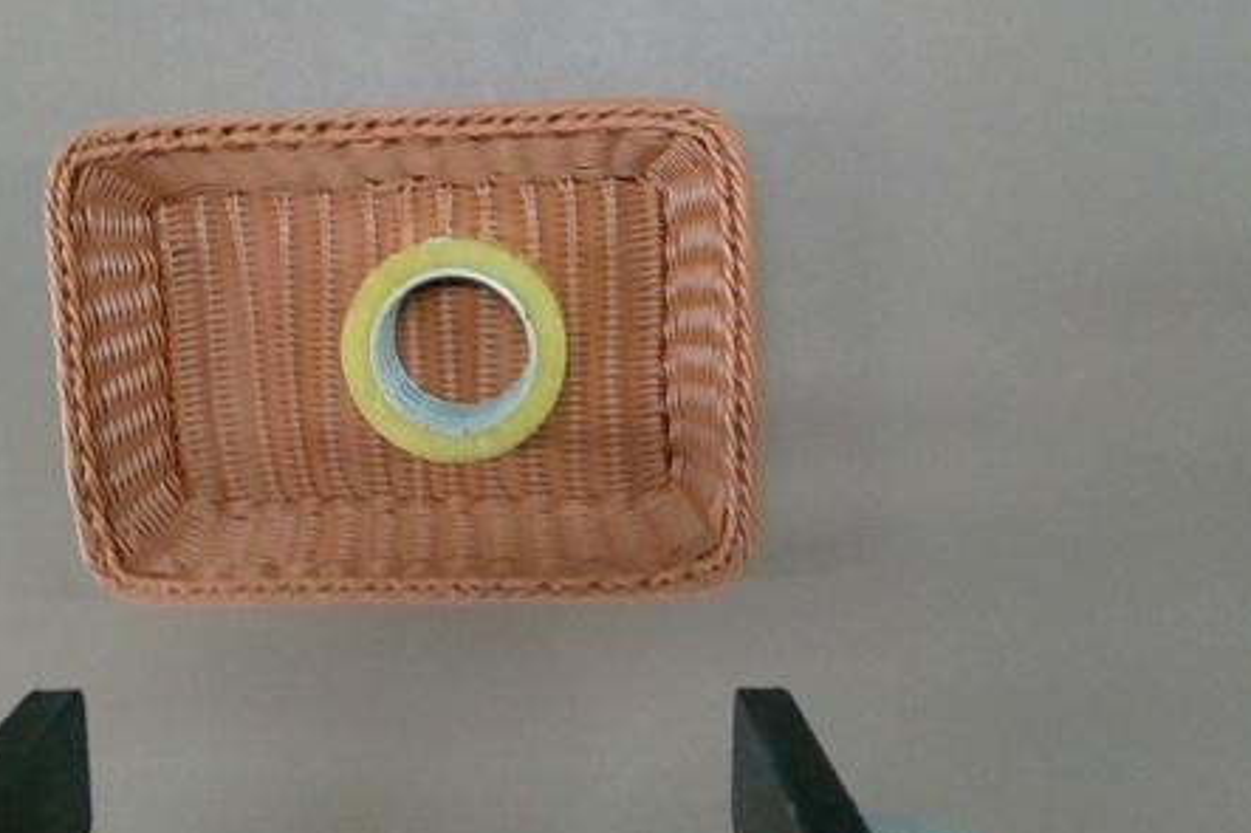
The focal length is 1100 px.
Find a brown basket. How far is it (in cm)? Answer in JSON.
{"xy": [213, 244], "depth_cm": 59.4}
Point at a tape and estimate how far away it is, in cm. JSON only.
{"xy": [447, 430], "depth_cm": 57.1}
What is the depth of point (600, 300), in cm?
58.5
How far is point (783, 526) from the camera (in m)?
0.589
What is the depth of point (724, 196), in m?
0.514
